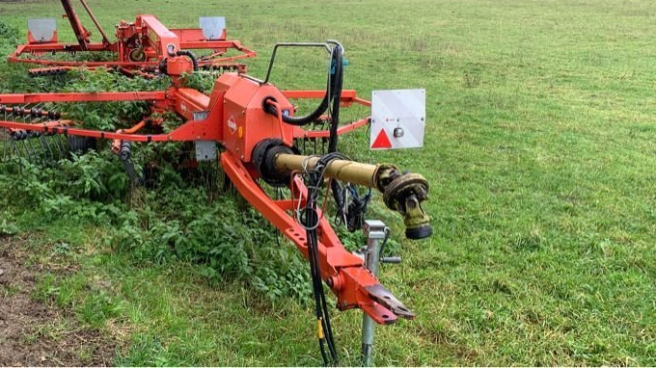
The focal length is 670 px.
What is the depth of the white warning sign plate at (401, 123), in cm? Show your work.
Edge pixels: (396, 89), (396, 149)
Real size ≈ 29.6 cm
Size in the image = 149 − 89 = 60 px
Depth = focal length × real size ÷ size in the image = 670 × 29.6 ÷ 60 = 330.5 cm
